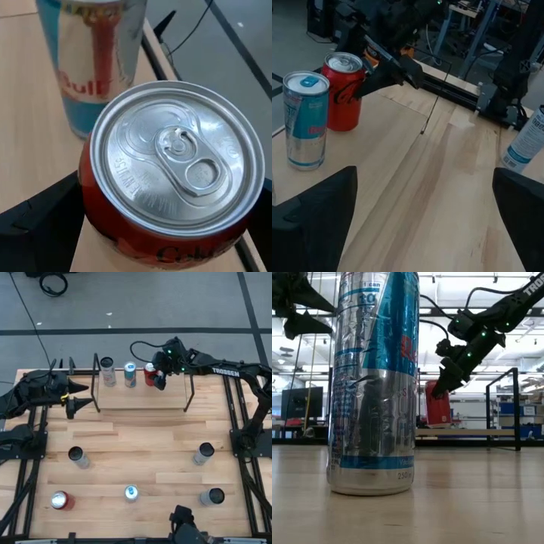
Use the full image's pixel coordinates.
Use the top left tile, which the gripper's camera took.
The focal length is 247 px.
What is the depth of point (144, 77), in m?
0.25
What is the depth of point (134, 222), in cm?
6.5
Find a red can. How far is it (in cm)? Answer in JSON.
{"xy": [175, 173], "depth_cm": 7.0}
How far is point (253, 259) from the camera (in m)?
0.21
